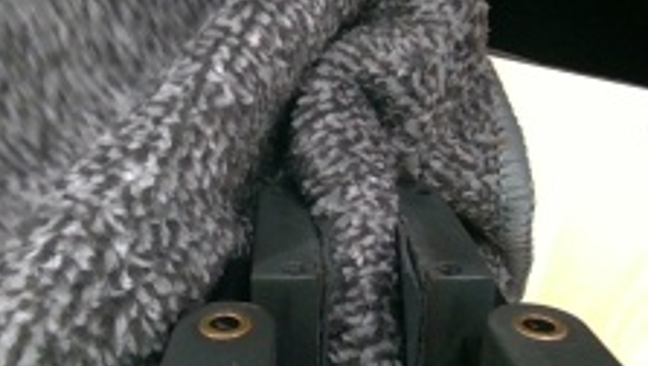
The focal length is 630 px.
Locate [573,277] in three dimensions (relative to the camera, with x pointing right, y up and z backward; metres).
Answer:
(0.120, -0.046, -0.310)

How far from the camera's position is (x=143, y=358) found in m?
0.08

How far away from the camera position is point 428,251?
8.4 centimetres

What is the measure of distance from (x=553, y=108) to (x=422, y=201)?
33.6 cm

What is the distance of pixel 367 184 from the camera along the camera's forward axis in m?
0.09

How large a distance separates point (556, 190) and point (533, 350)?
11.97 inches

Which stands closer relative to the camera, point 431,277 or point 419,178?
point 431,277

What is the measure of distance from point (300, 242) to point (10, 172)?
0.157 ft

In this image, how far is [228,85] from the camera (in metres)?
0.09

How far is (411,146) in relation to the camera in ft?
0.35

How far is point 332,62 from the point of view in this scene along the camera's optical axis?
10.3 centimetres

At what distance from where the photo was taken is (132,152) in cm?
8.5

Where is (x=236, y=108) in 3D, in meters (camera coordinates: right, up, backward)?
(-0.013, 0.011, -0.092)

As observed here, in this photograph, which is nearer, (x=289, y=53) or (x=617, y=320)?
(x=289, y=53)

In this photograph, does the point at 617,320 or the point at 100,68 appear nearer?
the point at 100,68

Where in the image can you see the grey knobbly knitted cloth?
(36,184)

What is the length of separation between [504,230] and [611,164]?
0.29 meters

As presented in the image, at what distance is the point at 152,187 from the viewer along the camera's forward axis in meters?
0.08
